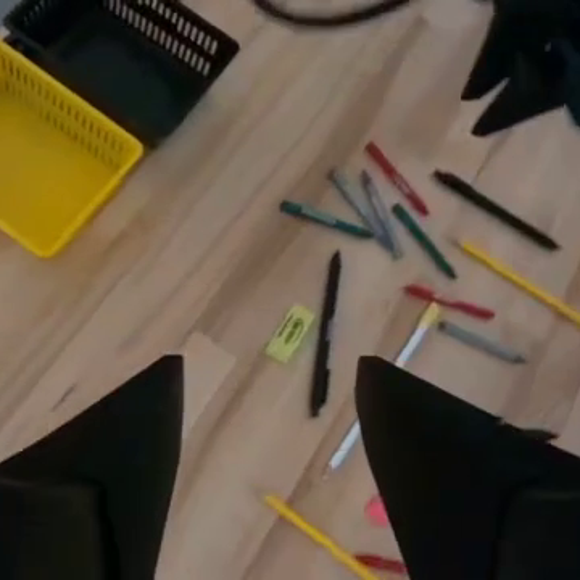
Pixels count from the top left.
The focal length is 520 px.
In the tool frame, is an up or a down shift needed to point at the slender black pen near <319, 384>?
down
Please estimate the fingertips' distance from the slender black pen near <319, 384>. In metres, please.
approximately 0.324 m
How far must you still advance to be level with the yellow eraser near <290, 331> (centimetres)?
approximately 30.0 cm
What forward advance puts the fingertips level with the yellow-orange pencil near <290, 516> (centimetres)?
approximately 21.4 cm
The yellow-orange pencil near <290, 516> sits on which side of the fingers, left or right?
right
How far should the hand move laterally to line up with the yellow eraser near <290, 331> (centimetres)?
right 3.7 cm
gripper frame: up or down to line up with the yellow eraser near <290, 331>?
down
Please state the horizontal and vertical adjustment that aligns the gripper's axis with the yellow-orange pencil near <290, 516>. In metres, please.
right 0.033 m; down 0.234 m
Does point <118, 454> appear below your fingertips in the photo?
yes
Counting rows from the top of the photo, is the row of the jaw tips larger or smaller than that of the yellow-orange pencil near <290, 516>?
smaller
